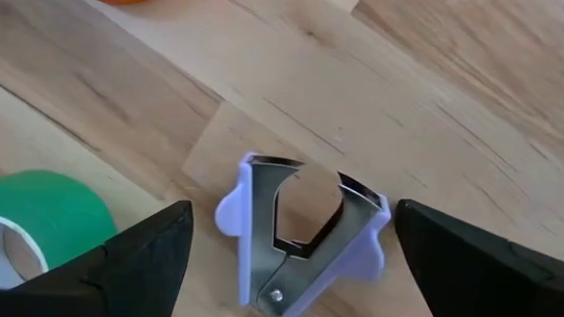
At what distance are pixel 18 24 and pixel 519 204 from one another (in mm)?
186

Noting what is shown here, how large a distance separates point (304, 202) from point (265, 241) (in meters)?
0.02

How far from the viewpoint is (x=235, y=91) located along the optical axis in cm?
11.4

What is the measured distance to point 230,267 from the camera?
0.408 feet

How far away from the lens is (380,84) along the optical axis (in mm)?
110

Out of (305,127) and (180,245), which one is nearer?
(180,245)

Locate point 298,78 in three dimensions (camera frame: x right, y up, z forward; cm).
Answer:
(0.5, 2.7, 11.2)

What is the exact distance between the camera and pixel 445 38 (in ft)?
0.35

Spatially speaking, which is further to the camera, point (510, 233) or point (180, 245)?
point (510, 233)

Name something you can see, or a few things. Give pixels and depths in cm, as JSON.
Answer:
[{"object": "green tape roll", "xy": [14, 227], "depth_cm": 10.2}, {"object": "lilac staple remover", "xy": [264, 240], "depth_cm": 10.2}]

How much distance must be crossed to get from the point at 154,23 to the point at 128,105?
0.03 m

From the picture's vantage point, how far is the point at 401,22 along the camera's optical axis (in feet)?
0.35

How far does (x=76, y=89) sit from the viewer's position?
0.393 ft

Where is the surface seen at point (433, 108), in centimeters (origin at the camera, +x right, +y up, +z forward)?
(4.8, 1.6, 10.9)

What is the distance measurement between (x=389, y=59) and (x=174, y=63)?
0.237 ft

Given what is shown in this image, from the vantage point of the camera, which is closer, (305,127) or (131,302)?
(131,302)

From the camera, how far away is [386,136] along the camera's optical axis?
0.367 feet

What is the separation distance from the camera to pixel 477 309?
0.07 meters
